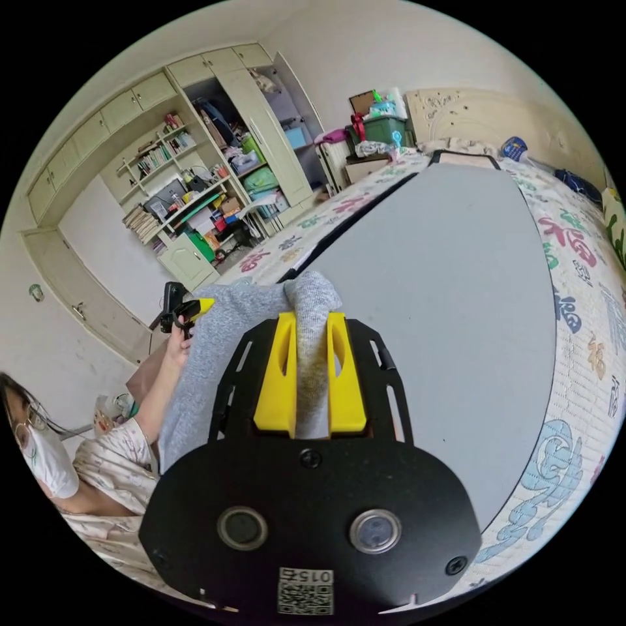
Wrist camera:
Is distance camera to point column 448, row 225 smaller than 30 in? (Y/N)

Y.

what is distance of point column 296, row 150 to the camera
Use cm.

~240.4 cm.

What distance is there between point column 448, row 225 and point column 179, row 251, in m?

~2.832 m.

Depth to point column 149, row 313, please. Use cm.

~262.4 cm.

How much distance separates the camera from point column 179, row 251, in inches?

~80.7 in.

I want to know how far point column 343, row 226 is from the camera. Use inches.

~23.0 in.

